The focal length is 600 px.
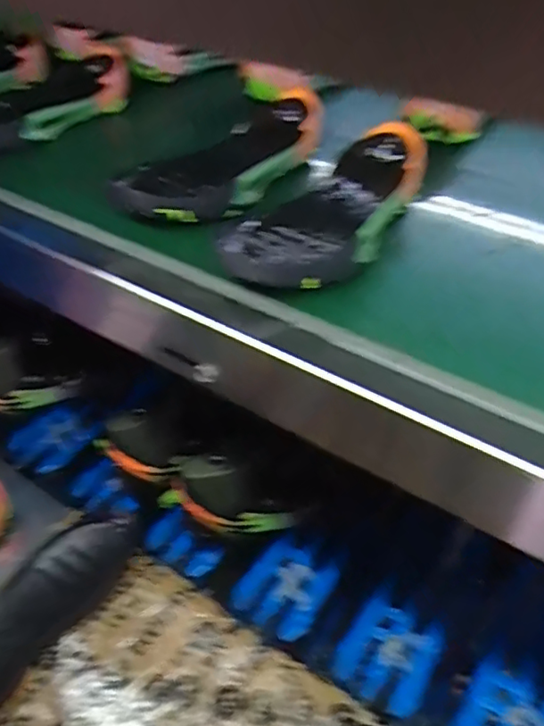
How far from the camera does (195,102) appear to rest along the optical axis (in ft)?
3.098

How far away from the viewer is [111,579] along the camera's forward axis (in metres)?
0.707

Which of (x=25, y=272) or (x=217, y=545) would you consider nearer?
(x=25, y=272)

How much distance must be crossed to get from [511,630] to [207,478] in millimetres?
445

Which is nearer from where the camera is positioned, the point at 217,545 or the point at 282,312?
the point at 282,312

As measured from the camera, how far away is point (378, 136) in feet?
2.057

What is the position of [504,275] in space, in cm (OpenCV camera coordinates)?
(21.1, -8.0, 55.1)

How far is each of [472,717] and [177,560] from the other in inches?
14.83

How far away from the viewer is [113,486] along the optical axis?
2.799ft

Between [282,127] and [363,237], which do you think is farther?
[282,127]

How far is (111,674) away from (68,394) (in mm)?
425

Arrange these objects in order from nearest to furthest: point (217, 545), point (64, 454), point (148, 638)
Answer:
1. point (148, 638)
2. point (217, 545)
3. point (64, 454)

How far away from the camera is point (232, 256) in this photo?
1.676 ft

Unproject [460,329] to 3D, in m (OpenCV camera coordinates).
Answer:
(0.162, -0.029, 0.521)

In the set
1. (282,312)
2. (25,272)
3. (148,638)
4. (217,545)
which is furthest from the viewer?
(217,545)

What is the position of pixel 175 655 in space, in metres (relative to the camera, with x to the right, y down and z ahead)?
(-0.105, 0.316, 0.659)

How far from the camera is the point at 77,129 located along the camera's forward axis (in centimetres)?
76.2

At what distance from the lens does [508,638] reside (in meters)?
0.785

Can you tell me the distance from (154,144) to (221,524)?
0.578 meters

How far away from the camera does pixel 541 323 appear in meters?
0.527

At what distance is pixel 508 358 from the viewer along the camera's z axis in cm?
51.5

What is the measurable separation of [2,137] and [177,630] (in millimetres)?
584

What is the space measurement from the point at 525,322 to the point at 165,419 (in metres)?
0.441
